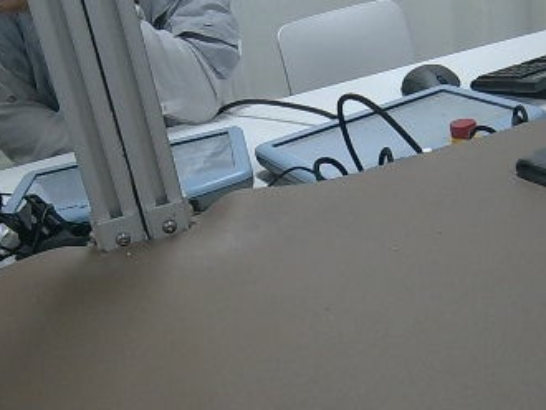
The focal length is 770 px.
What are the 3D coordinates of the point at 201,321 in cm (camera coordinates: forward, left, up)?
(42.8, 4.0, -6.5)

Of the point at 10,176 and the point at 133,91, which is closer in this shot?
the point at 133,91

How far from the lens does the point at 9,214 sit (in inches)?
32.97

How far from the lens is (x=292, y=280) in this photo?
0.455m

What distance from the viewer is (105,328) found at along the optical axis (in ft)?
1.451

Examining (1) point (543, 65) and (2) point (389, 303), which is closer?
(2) point (389, 303)

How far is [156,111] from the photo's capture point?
51.7 centimetres

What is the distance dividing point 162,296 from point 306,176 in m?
0.387

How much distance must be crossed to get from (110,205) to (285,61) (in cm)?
127.9

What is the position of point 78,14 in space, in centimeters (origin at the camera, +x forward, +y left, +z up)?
(48.6, 11.8, 11.6)

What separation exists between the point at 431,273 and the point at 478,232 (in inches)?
2.25

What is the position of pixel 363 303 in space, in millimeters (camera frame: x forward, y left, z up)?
(415, -49, -54)

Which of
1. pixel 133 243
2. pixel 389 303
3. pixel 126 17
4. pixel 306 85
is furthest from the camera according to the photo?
pixel 306 85

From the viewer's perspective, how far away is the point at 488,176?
1.798 ft

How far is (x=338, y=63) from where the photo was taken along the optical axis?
1791 mm

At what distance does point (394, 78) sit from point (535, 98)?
0.286m

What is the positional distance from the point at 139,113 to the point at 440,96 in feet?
1.928

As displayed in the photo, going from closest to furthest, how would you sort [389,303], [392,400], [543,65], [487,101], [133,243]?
[392,400], [389,303], [133,243], [487,101], [543,65]

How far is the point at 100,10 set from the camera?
488 millimetres

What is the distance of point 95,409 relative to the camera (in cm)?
36.9

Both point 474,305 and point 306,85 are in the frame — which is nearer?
point 474,305

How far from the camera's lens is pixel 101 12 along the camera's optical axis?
0.489 metres

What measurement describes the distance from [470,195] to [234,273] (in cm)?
17.2
